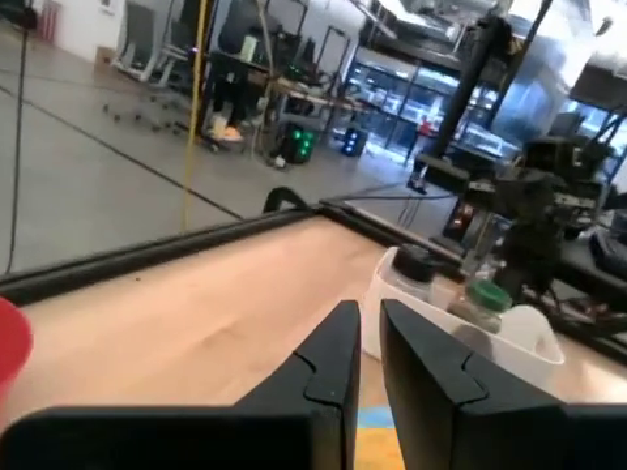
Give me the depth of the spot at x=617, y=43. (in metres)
4.10

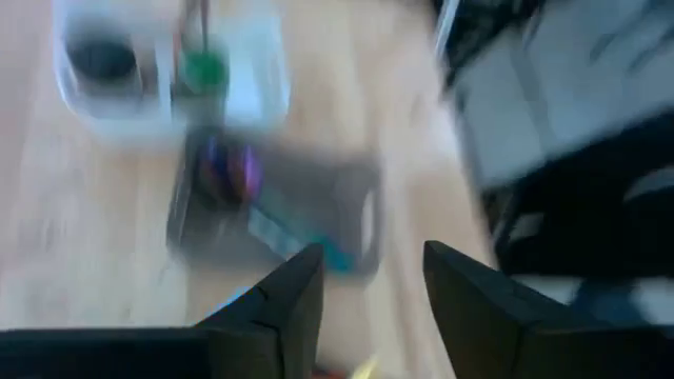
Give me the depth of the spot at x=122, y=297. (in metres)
0.30

